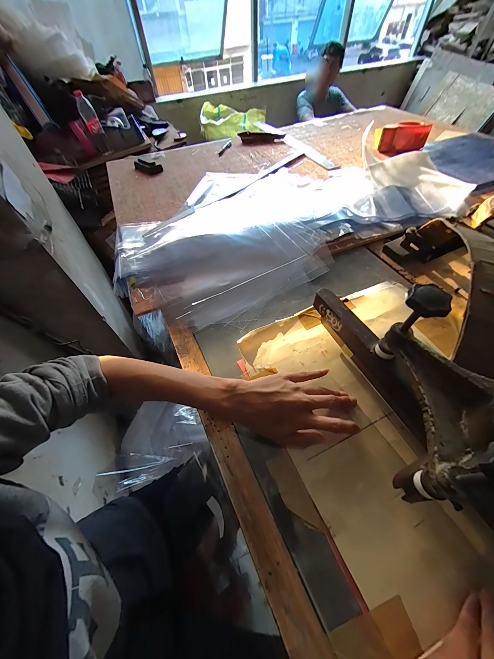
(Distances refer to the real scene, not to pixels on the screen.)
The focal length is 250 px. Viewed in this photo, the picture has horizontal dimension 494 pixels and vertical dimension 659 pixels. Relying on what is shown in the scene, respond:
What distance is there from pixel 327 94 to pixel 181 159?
1.993m

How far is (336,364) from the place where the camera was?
14.27 inches

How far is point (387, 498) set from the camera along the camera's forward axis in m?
0.267

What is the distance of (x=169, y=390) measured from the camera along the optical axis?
0.311 m

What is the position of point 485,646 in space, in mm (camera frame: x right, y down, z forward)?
(182, 242, 187)

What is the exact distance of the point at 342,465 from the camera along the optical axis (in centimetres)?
28.8

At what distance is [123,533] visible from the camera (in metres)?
0.376

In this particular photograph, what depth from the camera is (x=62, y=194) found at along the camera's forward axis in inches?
38.00

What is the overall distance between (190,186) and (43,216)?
421 millimetres

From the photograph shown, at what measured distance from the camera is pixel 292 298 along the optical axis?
443 mm

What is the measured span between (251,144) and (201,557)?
118.4cm

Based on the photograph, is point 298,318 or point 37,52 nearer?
point 298,318

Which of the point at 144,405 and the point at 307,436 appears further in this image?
the point at 144,405

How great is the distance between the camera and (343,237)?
1.700 ft

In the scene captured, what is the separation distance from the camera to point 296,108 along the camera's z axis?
199.6cm

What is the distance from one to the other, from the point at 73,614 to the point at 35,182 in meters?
1.005

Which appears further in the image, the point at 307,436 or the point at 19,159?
the point at 19,159

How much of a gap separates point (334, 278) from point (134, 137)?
127.0cm

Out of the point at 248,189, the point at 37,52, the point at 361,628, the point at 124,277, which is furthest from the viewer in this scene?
the point at 37,52

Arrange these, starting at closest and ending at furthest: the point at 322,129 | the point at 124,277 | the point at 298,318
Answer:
1. the point at 298,318
2. the point at 124,277
3. the point at 322,129

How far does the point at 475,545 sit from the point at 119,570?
1.359ft

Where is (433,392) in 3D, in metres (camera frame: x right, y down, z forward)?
(0.176, 0.059, 0.230)

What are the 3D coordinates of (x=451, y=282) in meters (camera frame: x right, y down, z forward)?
(0.380, -0.087, 0.454)
